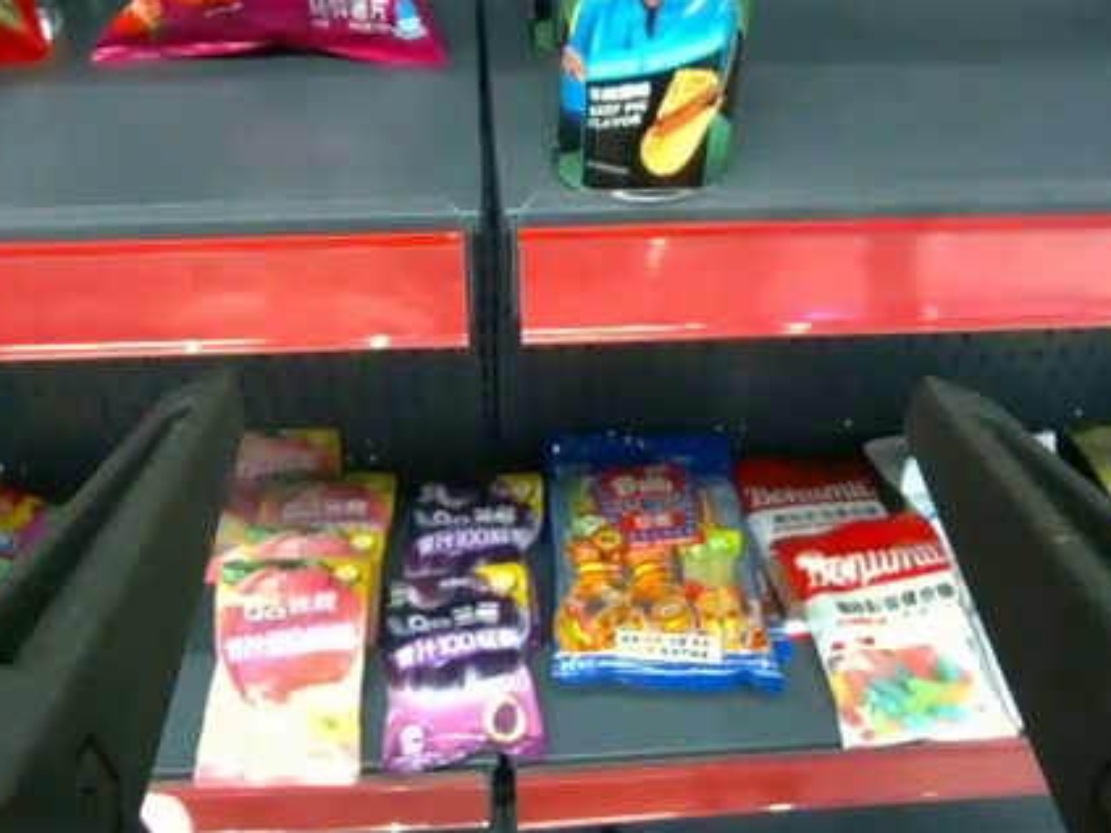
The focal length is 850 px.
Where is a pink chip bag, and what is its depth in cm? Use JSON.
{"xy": [216, 3], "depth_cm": 39.3}
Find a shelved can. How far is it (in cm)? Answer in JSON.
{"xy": [655, 9], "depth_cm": 25.9}
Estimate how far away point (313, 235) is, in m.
0.286
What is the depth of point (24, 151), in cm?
33.7
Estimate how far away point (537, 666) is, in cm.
62.4
